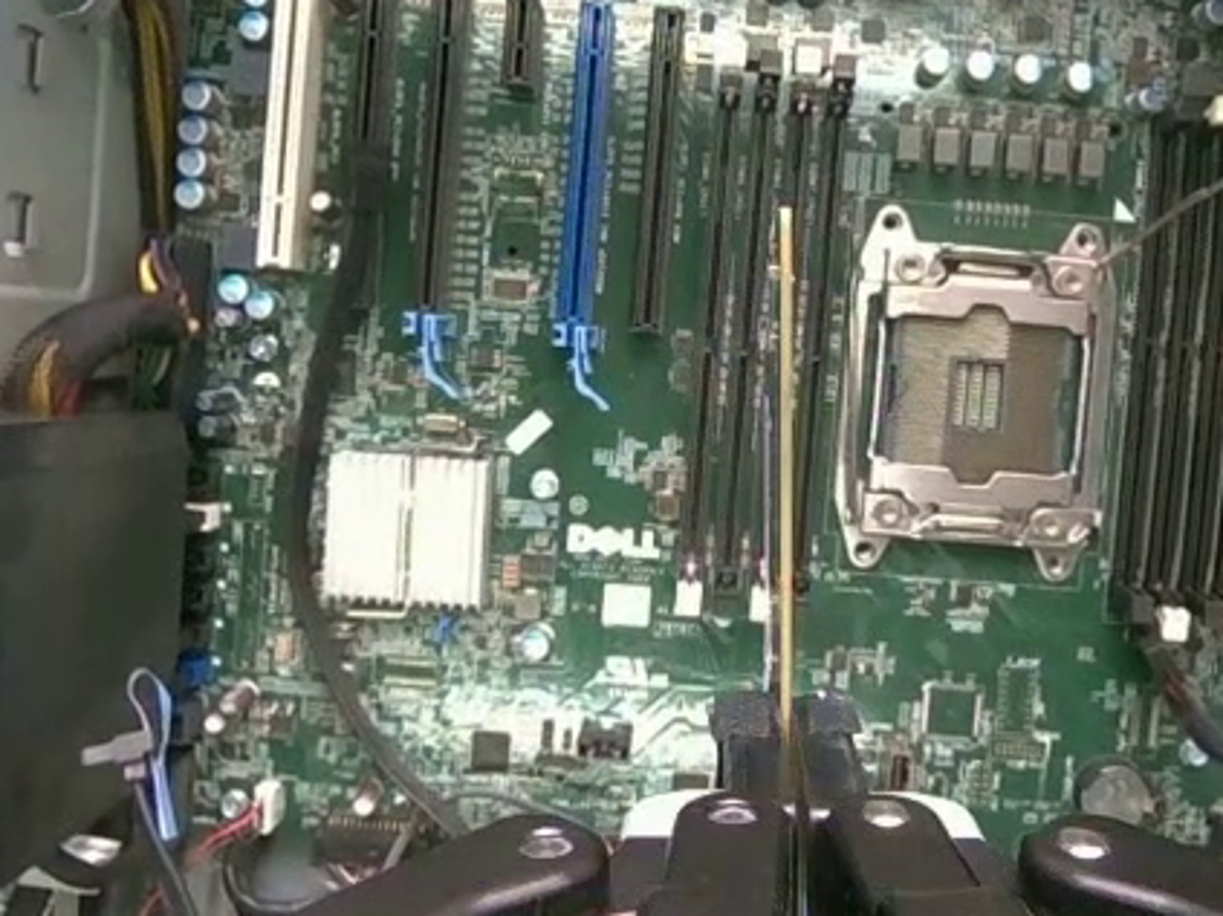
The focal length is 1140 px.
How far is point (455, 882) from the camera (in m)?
0.09
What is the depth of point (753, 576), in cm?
32.3
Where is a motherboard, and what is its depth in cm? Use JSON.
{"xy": [972, 76], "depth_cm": 31.9}
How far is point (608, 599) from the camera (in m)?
0.33
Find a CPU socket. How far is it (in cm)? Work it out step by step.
Pixel: (978, 345)
Edge pixels: (966, 540), (987, 249)
Size in pixels = sqrt((987 - 966)^2 + (540 - 249)^2) = 292 px
Physical size ≈ 8.3 cm
Depth = focal length * physical size / size in pixels = 1140 * 8.3 / 292 = 32.4 cm
